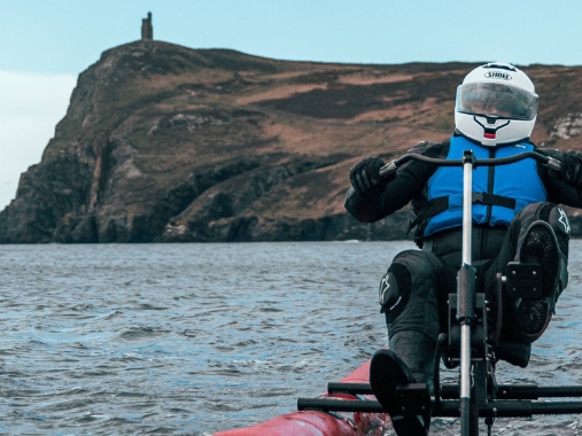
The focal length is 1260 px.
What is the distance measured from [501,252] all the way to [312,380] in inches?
282

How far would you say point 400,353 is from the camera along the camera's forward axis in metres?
7.38

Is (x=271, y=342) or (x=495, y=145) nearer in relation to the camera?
(x=495, y=145)

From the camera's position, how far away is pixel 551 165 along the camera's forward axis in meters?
7.76

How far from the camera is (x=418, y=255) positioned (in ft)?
25.0

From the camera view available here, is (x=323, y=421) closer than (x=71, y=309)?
Yes

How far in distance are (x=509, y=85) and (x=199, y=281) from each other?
4205cm

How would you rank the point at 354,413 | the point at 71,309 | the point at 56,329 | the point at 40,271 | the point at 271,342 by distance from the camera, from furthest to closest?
the point at 40,271 → the point at 71,309 → the point at 56,329 → the point at 271,342 → the point at 354,413

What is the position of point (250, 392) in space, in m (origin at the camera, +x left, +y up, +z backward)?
(0.43, -1.84, -13.26)

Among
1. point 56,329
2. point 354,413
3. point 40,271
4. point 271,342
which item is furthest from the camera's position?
point 40,271

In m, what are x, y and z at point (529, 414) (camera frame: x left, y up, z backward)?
(-1.36, -1.12, -7.25)

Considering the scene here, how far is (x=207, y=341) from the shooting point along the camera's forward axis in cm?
2005

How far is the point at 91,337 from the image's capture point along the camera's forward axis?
847 inches

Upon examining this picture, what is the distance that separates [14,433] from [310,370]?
216 inches

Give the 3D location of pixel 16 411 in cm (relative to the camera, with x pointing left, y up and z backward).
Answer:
(265, -186, -1208)

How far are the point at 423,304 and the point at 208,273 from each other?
5209cm

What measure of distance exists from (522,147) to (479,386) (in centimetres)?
163

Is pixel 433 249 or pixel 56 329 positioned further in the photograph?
pixel 56 329

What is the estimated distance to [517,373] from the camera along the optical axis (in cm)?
1514

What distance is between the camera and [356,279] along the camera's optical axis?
4805 centimetres

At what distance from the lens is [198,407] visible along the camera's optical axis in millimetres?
12144

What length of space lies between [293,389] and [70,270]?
57.5 metres

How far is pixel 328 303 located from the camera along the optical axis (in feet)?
104
